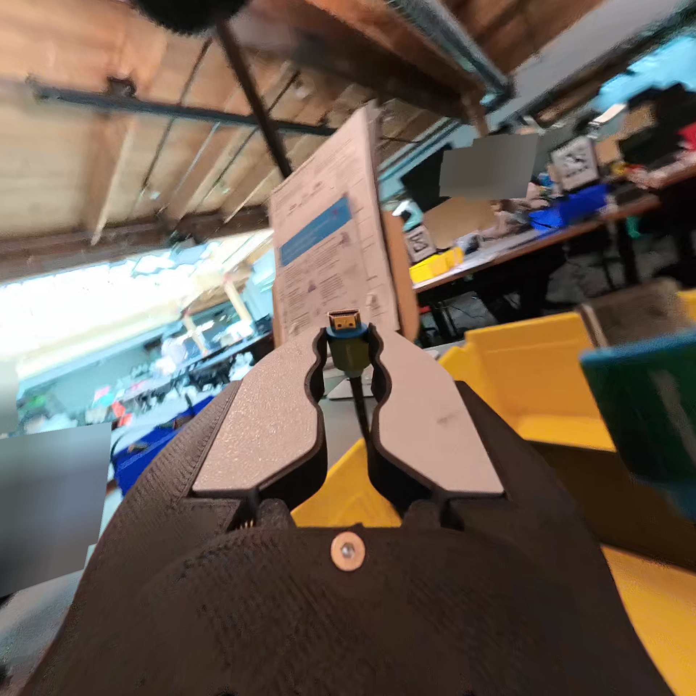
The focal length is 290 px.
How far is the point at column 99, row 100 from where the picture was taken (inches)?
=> 90.6 inches
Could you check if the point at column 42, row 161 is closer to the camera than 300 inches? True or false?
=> true
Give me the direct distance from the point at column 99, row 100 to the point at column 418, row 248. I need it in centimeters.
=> 283.4 centimeters
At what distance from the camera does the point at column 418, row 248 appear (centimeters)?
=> 266.7 centimeters
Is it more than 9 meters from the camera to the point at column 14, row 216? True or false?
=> false
